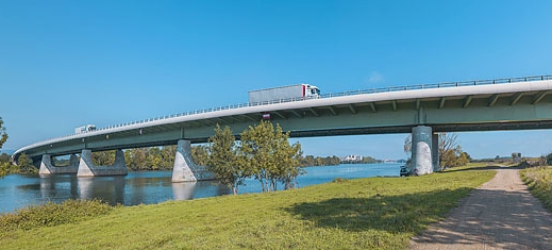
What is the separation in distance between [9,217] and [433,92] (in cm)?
3030

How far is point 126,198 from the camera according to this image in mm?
35853

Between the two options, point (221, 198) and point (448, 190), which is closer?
point (448, 190)

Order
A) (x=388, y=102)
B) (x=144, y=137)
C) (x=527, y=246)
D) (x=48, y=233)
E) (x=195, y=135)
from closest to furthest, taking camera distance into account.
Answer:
(x=527, y=246)
(x=48, y=233)
(x=388, y=102)
(x=195, y=135)
(x=144, y=137)

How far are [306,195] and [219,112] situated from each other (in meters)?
31.4

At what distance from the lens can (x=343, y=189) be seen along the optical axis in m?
17.7

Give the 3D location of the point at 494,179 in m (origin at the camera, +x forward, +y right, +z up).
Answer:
(19.34, 14.74, -3.67)

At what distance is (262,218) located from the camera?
33.3ft

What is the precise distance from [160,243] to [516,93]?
30.8m

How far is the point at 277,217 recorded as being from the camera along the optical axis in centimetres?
998

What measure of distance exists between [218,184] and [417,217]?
40.1 metres

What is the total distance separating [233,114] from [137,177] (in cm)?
4667

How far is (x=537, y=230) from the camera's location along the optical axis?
6.59m

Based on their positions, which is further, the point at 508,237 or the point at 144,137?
the point at 144,137

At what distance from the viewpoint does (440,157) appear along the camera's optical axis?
150 ft

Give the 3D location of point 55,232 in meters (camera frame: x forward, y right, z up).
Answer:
(11.95, -7.14, -3.54)

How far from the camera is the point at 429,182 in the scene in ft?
63.2

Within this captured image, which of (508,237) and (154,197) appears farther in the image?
(154,197)

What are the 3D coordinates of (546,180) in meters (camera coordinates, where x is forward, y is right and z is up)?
(13.51, 13.12, -2.70)

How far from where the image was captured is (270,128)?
27659mm

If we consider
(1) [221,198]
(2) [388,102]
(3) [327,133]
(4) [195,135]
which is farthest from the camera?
(4) [195,135]

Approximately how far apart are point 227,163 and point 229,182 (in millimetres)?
2126

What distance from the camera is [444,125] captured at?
3408cm
